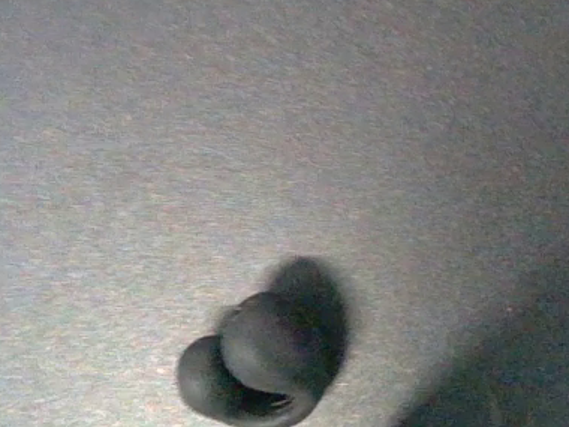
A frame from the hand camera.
Q: How wide do my fingers need to spread to hold the black earbud at (x=256, y=372) (centimeters)? Format: JSON
A: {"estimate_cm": 2}
Q: what depth is the black earbud at (x=256, y=372) at
(in centimeters) Format: JSON
A: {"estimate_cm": 11}
